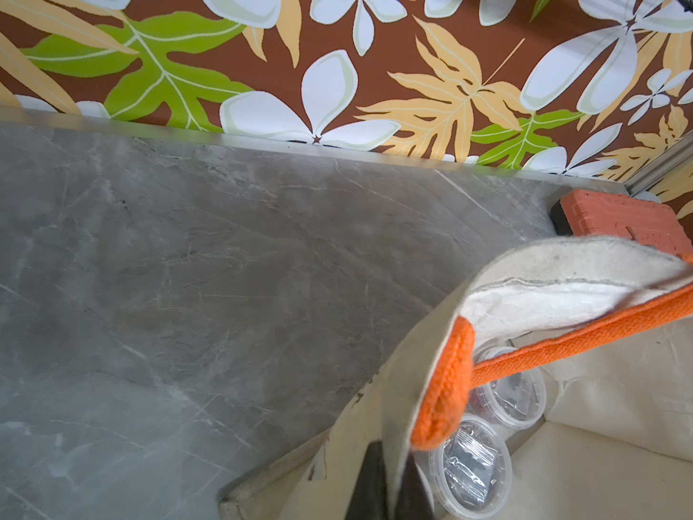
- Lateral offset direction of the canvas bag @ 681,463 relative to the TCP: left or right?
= right
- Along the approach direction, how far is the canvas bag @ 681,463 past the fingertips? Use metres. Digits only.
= 0.098
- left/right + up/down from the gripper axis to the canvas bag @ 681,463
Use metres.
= right by 0.228, down by 0.139
